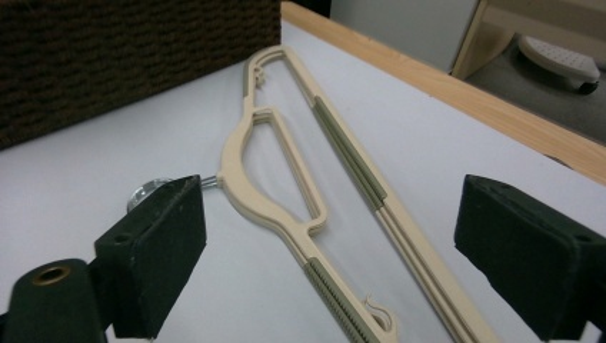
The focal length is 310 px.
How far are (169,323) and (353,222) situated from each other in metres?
0.15

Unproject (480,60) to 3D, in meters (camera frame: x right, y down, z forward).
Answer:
(0.867, -0.537, 1.497)

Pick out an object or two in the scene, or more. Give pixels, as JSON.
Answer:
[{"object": "hangers", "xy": [286, 177]}]

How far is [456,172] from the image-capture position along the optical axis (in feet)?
0.97

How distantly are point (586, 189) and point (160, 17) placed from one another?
17.66 inches

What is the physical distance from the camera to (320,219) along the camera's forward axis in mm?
251

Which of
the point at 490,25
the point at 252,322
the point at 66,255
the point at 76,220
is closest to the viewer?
the point at 252,322

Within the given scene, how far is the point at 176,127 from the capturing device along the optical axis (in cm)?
33.6

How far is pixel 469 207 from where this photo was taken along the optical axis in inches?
3.57

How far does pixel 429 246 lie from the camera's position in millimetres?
239

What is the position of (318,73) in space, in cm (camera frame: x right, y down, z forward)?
(2.1, -12.9, 41.0)

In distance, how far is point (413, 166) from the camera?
299mm

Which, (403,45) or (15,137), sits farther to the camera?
(403,45)

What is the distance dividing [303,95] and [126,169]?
0.685 feet

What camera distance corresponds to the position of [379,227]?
0.830 feet

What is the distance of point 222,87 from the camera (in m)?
0.39

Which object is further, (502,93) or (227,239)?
(502,93)

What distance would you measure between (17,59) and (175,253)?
32.0 cm
